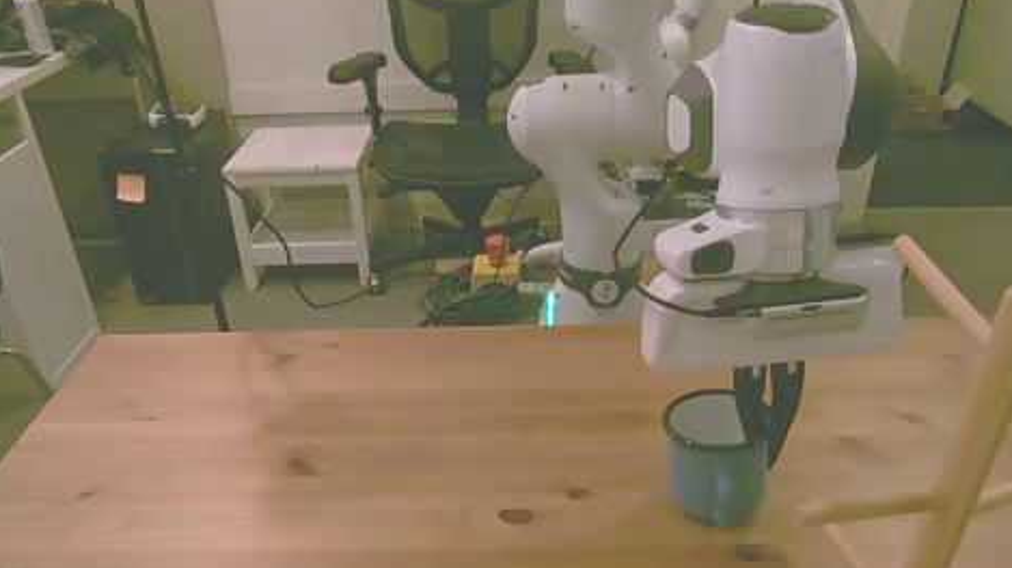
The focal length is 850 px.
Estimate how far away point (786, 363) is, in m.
0.668
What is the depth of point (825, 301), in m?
0.646
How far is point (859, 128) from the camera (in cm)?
65.6
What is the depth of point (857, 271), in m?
0.636
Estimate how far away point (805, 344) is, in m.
0.655
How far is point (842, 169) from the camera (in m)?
0.694
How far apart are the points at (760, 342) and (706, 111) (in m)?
0.177
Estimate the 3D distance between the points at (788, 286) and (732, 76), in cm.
15.3
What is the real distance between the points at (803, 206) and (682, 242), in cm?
8.6
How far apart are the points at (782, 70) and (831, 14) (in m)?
0.056
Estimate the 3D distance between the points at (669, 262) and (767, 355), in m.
0.113
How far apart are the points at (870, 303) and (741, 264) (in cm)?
11.8
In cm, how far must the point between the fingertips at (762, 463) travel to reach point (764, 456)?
1.6
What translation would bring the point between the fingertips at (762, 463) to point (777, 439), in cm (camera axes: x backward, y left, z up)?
2.0, -0.6, 2.1
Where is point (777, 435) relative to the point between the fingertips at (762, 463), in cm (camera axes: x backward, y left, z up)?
2.1, -0.5, 2.5
